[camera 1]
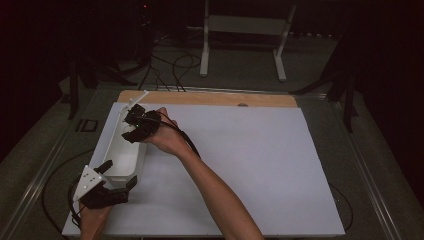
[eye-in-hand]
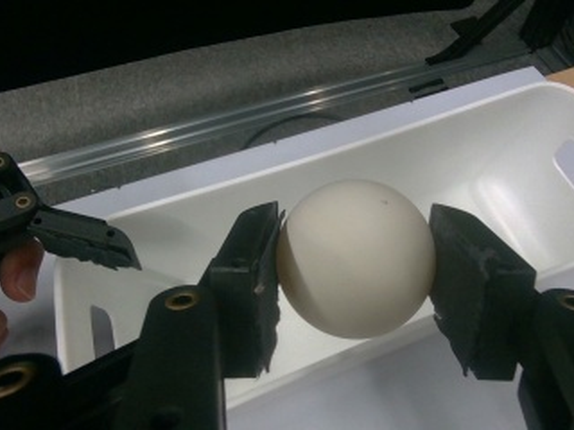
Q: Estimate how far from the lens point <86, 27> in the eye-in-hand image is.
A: Relative to the camera, point <86, 27> in the eye-in-hand image sits at a depth of 108.1 cm.
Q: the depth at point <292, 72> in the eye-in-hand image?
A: Point <292, 72> in the eye-in-hand image has a depth from the camera of 125.8 cm.
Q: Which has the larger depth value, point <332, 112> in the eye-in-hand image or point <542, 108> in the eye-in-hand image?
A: Between point <332, 112> in the eye-in-hand image and point <542, 108> in the eye-in-hand image, the object deeper in the scene is point <332, 112> in the eye-in-hand image.
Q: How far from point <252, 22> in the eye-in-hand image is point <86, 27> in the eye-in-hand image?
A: The vector from point <86, 27> in the eye-in-hand image to point <252, 22> in the eye-in-hand image has a length of 45.2 cm.
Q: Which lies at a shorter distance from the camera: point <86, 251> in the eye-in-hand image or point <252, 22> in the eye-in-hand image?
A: Between point <86, 251> in the eye-in-hand image and point <252, 22> in the eye-in-hand image, the lens is nearest to point <86, 251> in the eye-in-hand image.
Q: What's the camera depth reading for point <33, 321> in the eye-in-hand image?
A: In camera coordinates, point <33, 321> in the eye-in-hand image has a depth of 26.6 cm.
